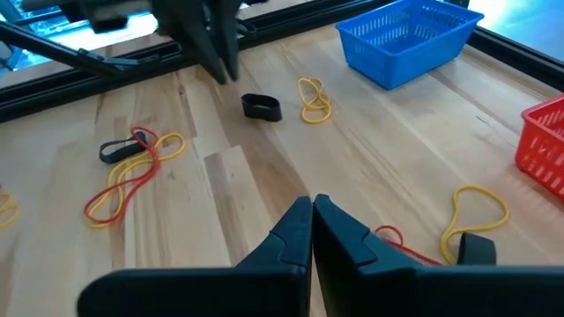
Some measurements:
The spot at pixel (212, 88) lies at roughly 42 cm from the camera.
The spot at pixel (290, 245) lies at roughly 7 cm from the camera.
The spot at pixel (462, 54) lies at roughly 40 cm from the camera.
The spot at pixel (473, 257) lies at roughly 20 cm from the camera.
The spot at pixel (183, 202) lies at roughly 28 cm from the camera.
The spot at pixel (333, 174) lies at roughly 29 cm from the camera.
